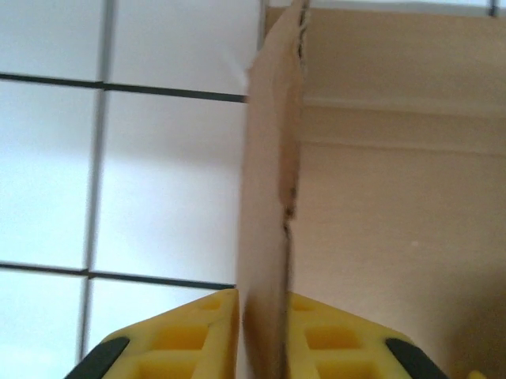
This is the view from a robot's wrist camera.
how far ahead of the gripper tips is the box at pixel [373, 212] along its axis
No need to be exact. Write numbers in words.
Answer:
seven centimetres
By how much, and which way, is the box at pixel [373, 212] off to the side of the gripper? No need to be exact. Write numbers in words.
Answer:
six centimetres to the right
